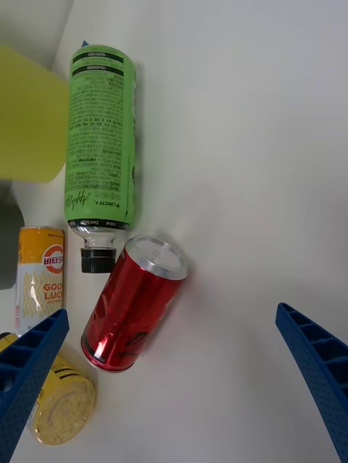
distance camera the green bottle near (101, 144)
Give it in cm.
about 24.2 cm

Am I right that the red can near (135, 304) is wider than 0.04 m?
yes

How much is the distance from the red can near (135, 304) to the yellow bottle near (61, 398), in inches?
about 6.1 in

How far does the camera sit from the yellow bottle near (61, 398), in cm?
about 27.1 cm

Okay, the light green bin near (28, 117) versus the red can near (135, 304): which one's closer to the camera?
the red can

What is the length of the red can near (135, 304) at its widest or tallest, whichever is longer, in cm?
about 10.9 cm

